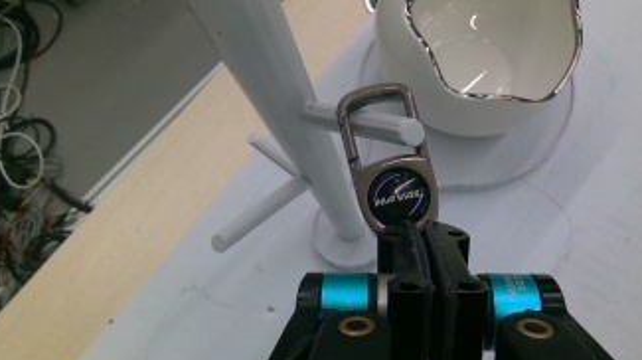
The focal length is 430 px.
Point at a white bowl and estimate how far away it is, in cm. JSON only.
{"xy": [481, 54], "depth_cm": 32.9}
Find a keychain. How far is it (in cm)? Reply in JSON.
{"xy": [394, 208], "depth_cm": 14.4}
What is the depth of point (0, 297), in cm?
101.6
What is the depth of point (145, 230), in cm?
35.1
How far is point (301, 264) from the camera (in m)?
0.32
